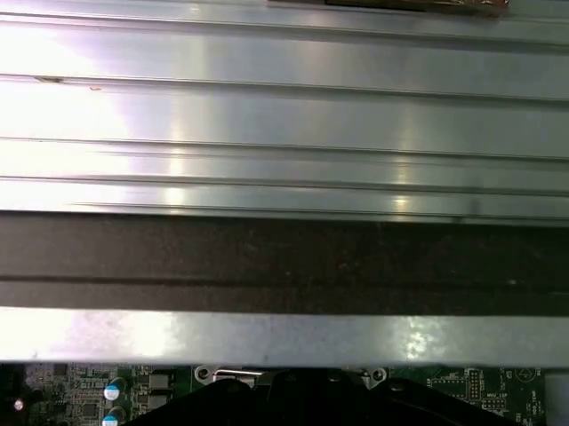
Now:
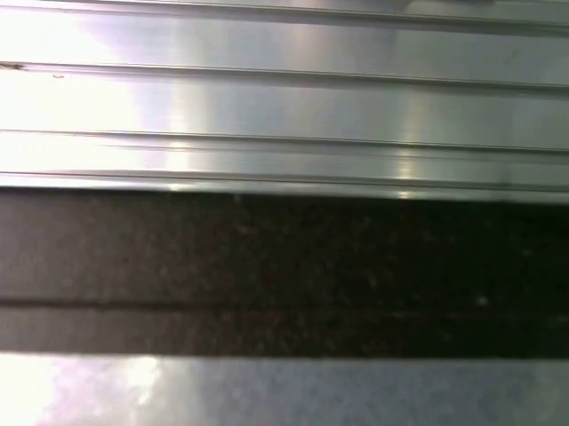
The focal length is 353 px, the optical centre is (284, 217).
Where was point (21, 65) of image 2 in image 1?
[60, 79]
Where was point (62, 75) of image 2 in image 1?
[98, 88]
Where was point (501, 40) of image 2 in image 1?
[502, 57]
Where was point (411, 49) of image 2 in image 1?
[419, 65]
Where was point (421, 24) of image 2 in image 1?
[429, 42]
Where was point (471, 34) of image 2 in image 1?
[474, 51]
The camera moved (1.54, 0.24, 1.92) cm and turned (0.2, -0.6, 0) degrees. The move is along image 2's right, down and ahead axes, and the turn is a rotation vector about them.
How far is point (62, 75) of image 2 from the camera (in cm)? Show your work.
In image 1: (98, 88)
Lens distortion: small
Without the rotation = (98, 88) rotated by (-0.2, 0.6, 0) degrees = (103, 90)
Shift in x = 103 − 62 = 41 px
Pixels from centre = 103 − 284 = -181 px
Depth = (focal length × move right − pixels from centre × move ahead) / shift = (353 × 1.54 − (-181) × 1.92) / 41 = (543.62 − (-347.52)) / 41 = 891.14 / 41 = 21.7 cm
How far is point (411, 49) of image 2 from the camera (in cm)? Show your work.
In image 1: (419, 65)
Lens distortion: small
Without the rotation = (419, 65) rotated by (-0.2, 0.6, 0) degrees = (423, 66)
Shift in y = 66 − 49 = 17 px
Pixels from centre = 66 − 217 = -151 px
Depth = (focal length × move down − pixels from centre × move ahead) / shift = (353 × 0.24 − (-151) × 1.92) / 17 = (84.72 − (-289.92)) / 17 = 374.64 / 17 = 22.0 cm
